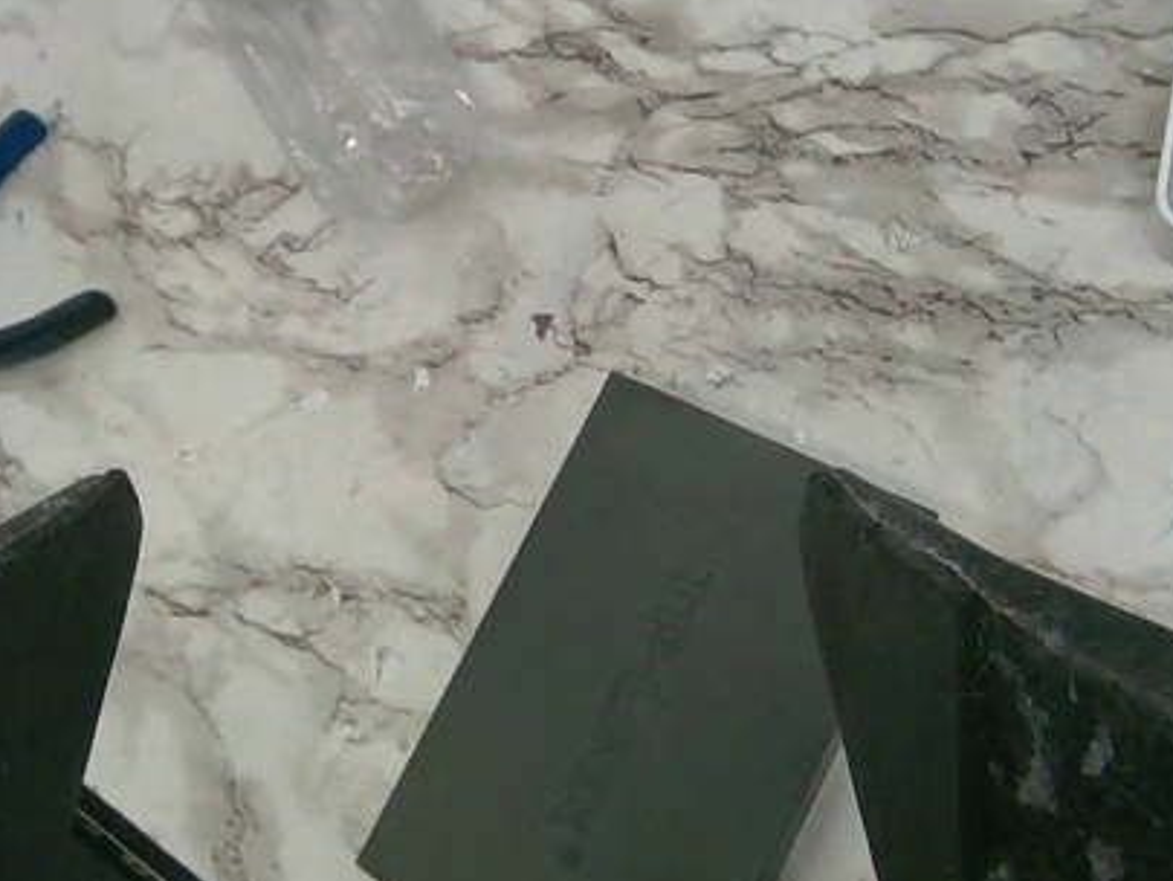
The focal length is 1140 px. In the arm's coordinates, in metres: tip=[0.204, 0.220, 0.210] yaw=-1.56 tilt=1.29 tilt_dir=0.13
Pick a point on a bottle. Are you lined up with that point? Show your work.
Bottle: pixel (354, 76)
Where the gripper would land if lowered straight down: (735, 665)
Error right in the image ~ -0.130 m
Error up in the image ~ 0.229 m
Image right, in the arm's axes = (cos(yaw), sin(yaw)) = (cos(-1.56), sin(-1.56)) = (0.011, -1.000)
Image up, in the arm's axes = (-sin(yaw), cos(yaw)) = (1.000, 0.011)
Move = error right * image right + error up * image up = -0.130 * (0.011, -1.000) + 0.229 * (1.000, 0.011) = (0.228, 0.133) m
New position = tip + move = (0.204, 0.220) + (0.228, 0.133) = (0.432, 0.353) m
Distance to move = sqrt(0.228**2 + 0.133**2) = 0.264 m
Lined up (within 0.02 m)? 0.264 >= 0.02, so no
